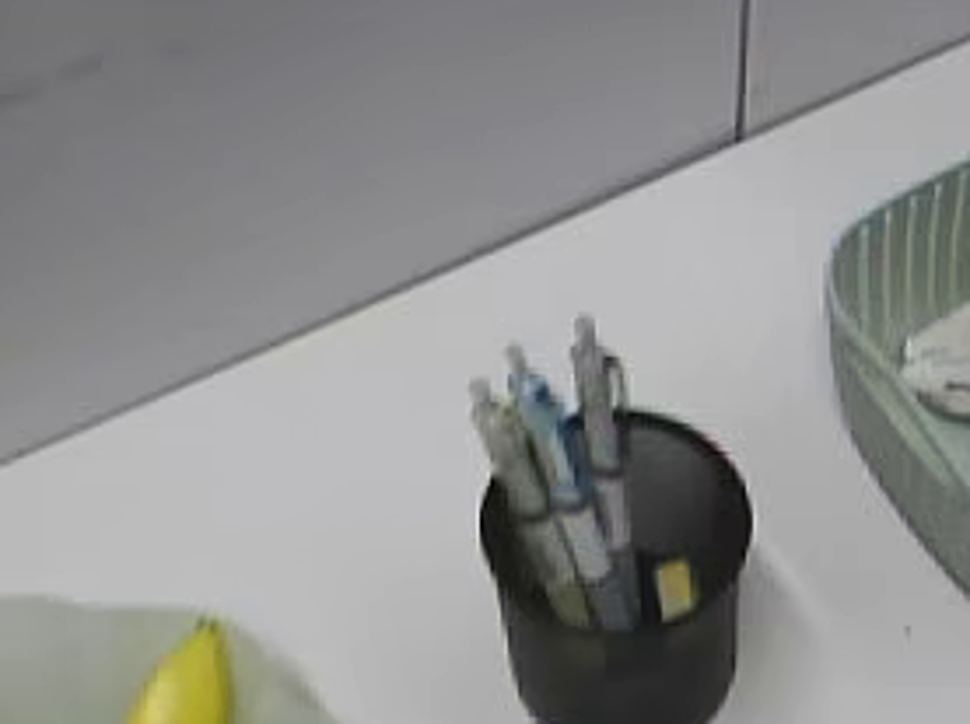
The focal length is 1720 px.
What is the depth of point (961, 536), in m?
0.576
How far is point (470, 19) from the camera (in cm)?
59.4
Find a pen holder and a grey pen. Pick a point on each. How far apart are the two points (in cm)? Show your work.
Pen holder: pixel (611, 690), depth ≈ 54.1 cm
Grey pen: pixel (495, 417), depth ≈ 50.5 cm
Gap in the image plane ≈ 9.1 cm
Depth gap = 54.1 - 50.5 = 3.6 cm
Distance = sqrt(gap in the image plane^2 + depth gap^2) = sqrt(9.1^2 + 3.6^2) = 9.8 cm
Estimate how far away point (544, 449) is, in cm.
51.8
